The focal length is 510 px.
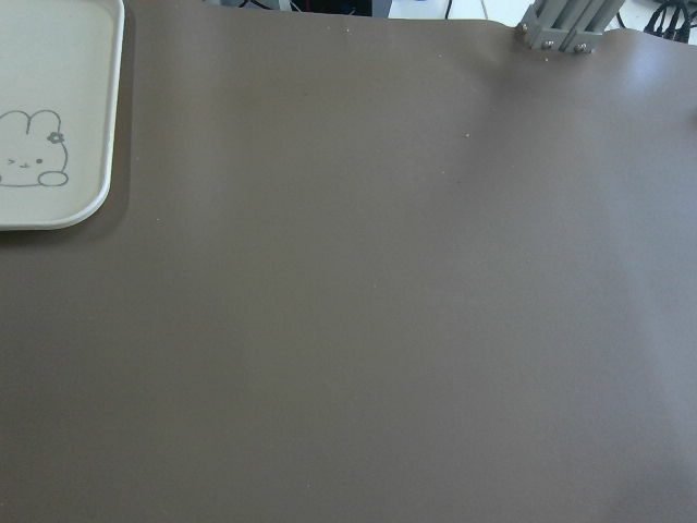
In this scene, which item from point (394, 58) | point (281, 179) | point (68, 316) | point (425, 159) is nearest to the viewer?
point (68, 316)

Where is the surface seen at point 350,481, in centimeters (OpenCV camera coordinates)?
(0.1, 12.4, 28.9)

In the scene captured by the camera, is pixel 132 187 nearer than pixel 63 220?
No

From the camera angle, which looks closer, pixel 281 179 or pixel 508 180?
pixel 281 179

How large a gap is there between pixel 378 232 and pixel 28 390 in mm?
233

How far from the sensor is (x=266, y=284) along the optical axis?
329 millimetres

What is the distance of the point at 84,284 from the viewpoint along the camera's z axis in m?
0.310

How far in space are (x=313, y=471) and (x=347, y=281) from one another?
120 millimetres

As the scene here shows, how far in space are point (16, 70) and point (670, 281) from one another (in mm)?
508

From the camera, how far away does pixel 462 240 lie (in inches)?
14.48

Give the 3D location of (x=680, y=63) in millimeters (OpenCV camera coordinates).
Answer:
(323, -196, 490)

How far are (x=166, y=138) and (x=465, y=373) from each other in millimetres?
263

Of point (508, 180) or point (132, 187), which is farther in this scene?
point (508, 180)

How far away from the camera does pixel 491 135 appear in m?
0.413

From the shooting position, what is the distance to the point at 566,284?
36.7 cm

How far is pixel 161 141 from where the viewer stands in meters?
0.360

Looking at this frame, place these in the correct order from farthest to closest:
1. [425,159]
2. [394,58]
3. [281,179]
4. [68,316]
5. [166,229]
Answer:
[394,58], [425,159], [281,179], [166,229], [68,316]

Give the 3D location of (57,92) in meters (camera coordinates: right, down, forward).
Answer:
(-0.209, -0.124, 0.362)

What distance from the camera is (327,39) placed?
427 mm

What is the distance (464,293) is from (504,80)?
21.0 cm

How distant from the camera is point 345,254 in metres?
0.348

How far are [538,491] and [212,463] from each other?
0.632 feet

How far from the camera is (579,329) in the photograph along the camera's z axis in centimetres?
35.3
